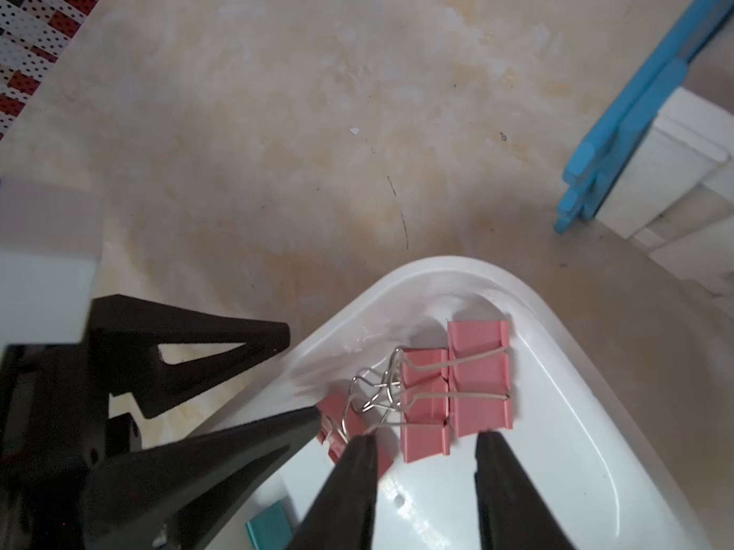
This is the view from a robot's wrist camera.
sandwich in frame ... false
point (210, 14) z distance from camera ... 320 mm
depth at point (520, 212) ... 189 mm
pink binder clips (x, y) ... (451, 387)
